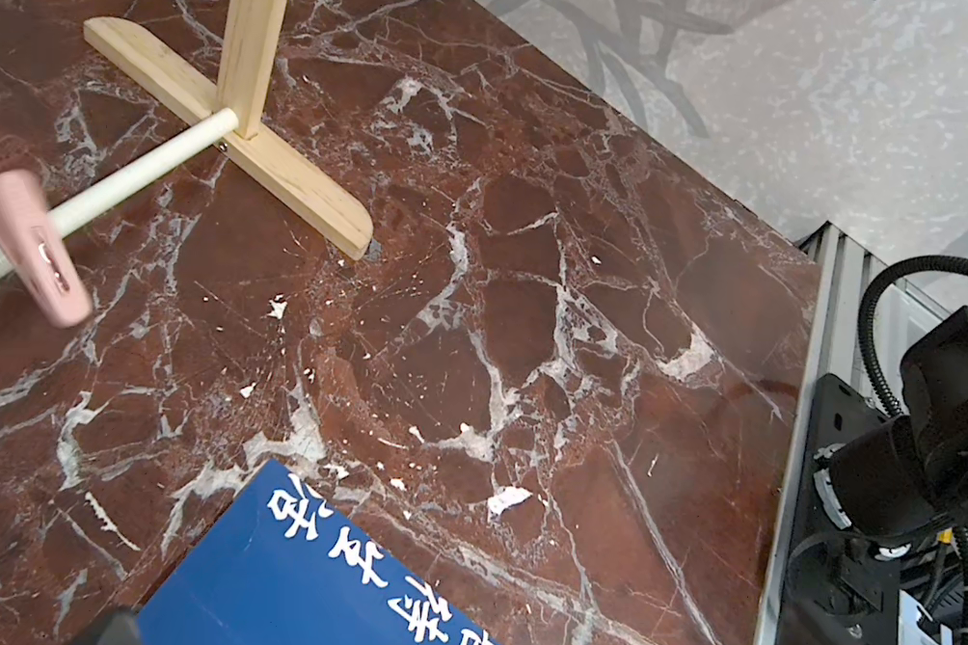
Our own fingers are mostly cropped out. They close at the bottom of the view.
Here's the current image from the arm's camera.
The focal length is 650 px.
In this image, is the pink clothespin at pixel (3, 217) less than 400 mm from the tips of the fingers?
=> yes
